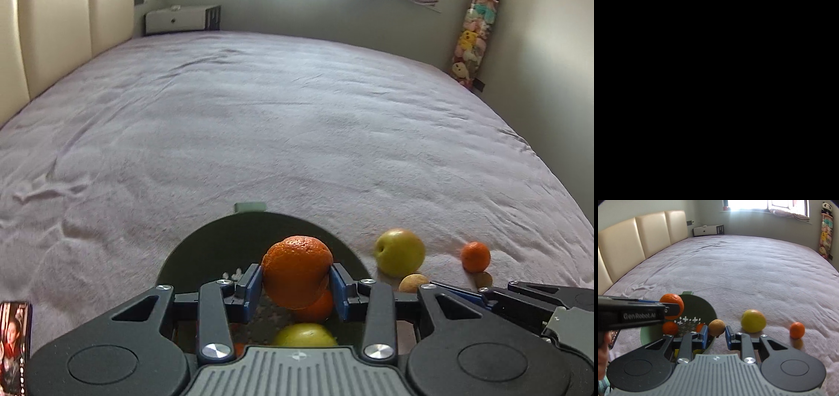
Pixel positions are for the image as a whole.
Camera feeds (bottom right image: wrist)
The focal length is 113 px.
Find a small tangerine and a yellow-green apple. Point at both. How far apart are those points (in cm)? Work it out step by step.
Small tangerine: at (797, 329), depth: about 23.2 cm
Yellow-green apple: at (753, 320), depth: about 26.8 cm
Offset in the image plane: about 12.1 cm
Depth offset = 26.8 - 23.2 = 3.6 cm
Total distance = sqrt(offset in the image plane^2 + depth offset^2) = sqrt(12.1^2 + 3.6^2) = 12.6 cm
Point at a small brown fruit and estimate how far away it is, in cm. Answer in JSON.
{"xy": [717, 327], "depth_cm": 13.8}
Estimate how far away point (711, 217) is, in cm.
182.6
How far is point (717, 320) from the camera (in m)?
0.14
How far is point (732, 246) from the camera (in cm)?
91.4
